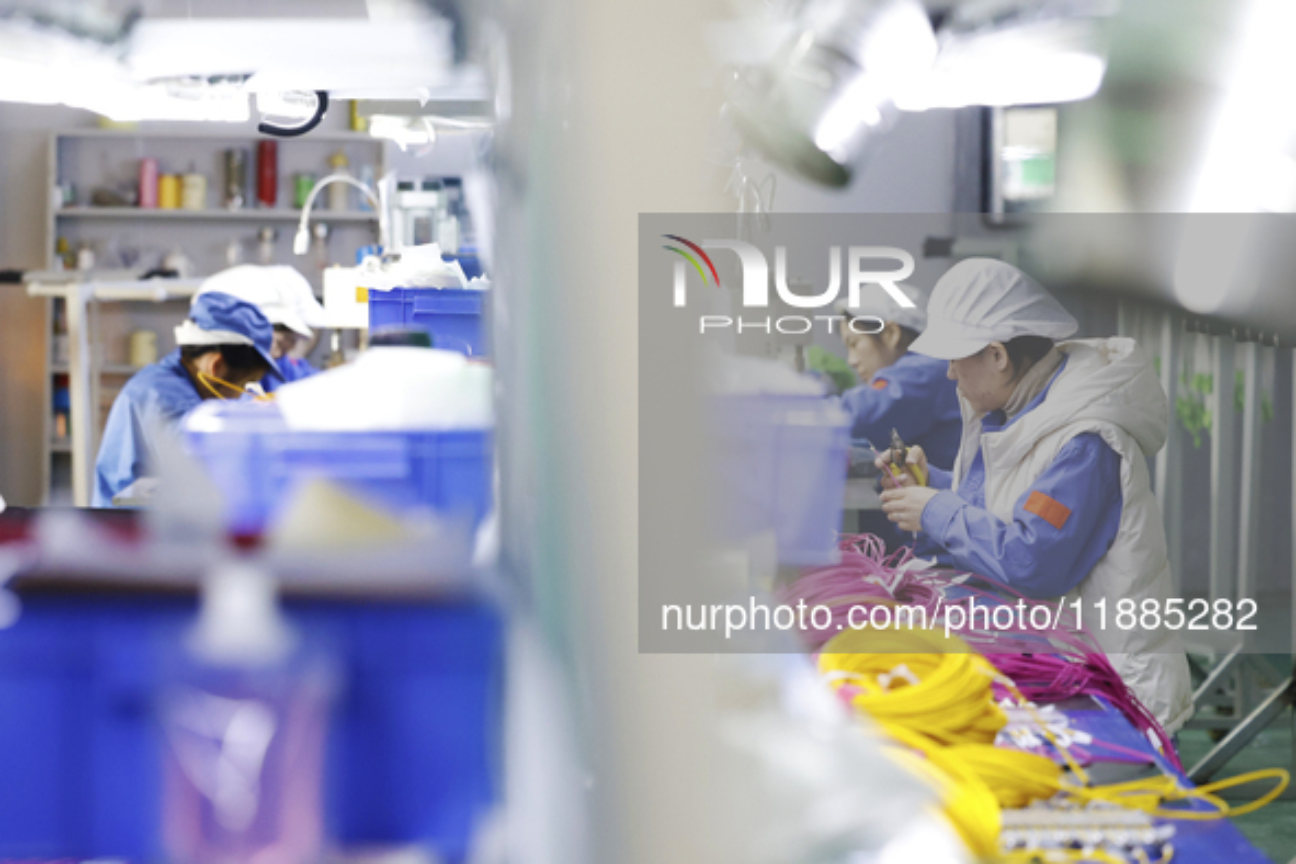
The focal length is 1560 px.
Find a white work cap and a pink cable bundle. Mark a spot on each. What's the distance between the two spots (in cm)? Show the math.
White work cap: pixel (987, 310), depth ≈ 272.9 cm
Pink cable bundle: pixel (1007, 650), depth ≈ 231.2 cm
Difference across the image ≈ 53.9 cm
Depth difference = 272.9 − 231.2 = 41.7 cm
Distance = √(difference across the image² + depth difference²) = √(53.9² + 41.7²) = 68.1 cm
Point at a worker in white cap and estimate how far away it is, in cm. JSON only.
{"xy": [1051, 465], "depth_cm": 269.1}
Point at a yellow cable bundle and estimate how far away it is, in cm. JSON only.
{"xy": [941, 722], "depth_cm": 185.3}
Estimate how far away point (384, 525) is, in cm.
125.8
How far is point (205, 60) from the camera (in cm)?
129.2
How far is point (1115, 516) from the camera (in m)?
2.722
